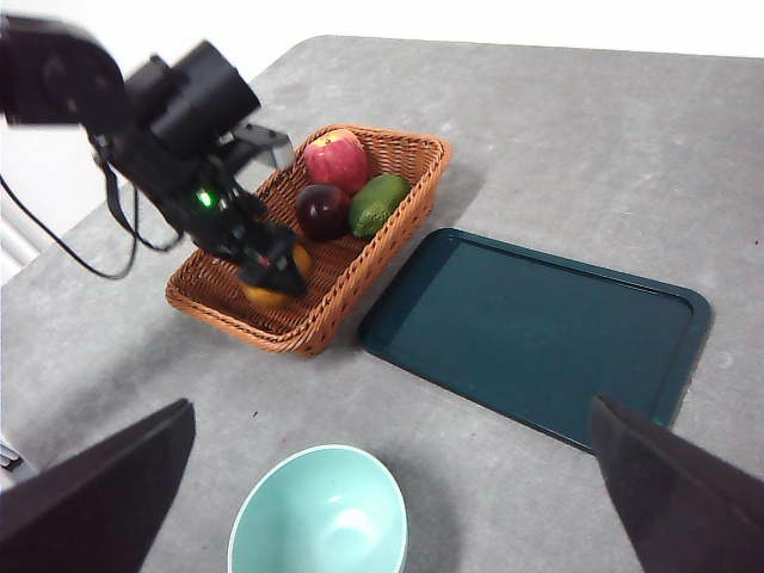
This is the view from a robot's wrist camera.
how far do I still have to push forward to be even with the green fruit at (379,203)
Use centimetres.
42.3
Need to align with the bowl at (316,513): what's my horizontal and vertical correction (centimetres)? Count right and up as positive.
(-5.5, -22.9)
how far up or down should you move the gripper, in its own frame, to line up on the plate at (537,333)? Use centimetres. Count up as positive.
-13.0
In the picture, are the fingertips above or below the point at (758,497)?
above
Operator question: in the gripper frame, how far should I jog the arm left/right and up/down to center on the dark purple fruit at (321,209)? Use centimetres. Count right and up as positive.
(-7.1, -5.4)
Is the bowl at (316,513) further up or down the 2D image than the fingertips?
down
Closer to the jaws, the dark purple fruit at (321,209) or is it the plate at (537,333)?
plate
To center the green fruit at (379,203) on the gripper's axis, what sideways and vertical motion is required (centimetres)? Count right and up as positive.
(-1.2, -4.5)
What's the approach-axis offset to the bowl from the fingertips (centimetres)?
20.6
